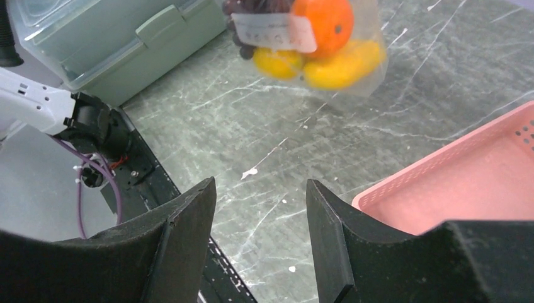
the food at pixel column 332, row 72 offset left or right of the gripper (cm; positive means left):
-8.0
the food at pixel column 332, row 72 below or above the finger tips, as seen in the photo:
above
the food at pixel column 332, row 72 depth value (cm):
33.8
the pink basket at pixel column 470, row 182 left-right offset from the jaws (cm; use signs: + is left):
-30.8
